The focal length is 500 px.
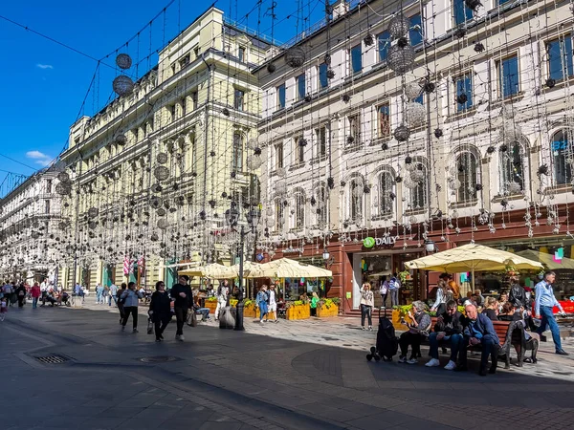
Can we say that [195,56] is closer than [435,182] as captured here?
No

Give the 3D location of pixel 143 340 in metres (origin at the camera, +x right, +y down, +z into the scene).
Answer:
(-3.82, 3.36, 13.46)

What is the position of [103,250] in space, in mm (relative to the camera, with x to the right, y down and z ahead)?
(-16000, 3133, 44062)

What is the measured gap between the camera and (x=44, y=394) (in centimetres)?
711

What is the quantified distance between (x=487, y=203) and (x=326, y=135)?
9787 mm

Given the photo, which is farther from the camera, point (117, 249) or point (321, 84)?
point (117, 249)

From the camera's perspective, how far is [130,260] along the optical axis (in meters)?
37.6

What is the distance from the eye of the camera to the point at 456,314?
9922 mm

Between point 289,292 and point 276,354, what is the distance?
1811cm

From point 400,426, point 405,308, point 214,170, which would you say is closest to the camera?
point 400,426

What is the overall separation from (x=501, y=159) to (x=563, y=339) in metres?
7.88

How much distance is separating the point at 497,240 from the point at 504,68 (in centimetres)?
673

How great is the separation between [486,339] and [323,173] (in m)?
18.4

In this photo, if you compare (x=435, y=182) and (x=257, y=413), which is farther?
(x=435, y=182)

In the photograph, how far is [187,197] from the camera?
3538cm

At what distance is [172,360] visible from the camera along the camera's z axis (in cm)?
1014

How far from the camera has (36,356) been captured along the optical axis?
10867 millimetres

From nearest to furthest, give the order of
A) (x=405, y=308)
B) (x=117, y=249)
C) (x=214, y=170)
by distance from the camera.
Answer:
(x=405, y=308), (x=214, y=170), (x=117, y=249)

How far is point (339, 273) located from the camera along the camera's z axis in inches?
999

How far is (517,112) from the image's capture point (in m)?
18.5

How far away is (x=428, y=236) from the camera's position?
70.3 feet

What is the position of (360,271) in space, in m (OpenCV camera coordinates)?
(3.70, 2.88, 25.53)

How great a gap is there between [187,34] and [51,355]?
31478 mm
